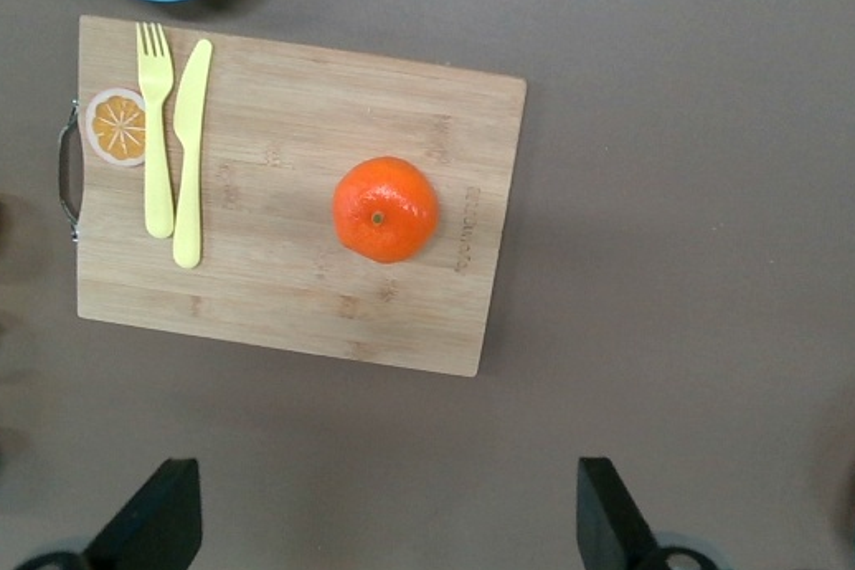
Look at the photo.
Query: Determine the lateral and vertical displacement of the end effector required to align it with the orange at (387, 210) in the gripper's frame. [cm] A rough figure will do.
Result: Move the gripper 2 centimetres to the left and 5 centimetres up.
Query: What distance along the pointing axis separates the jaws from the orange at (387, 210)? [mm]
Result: Estimated 267 millimetres.
